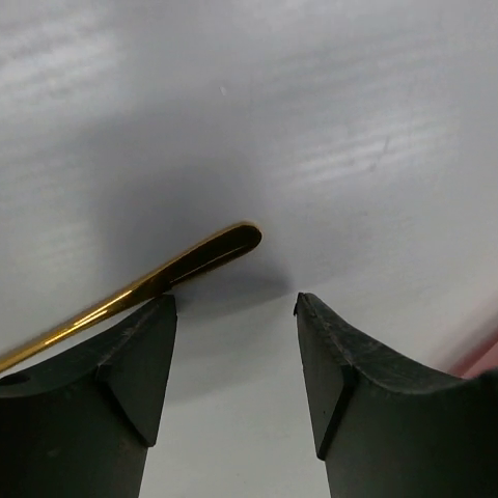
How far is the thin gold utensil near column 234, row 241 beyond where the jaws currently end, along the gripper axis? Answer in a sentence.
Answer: Only counting the approach direction, the thin gold utensil near column 234, row 241 is forward of the fingertip plane by 12 mm.
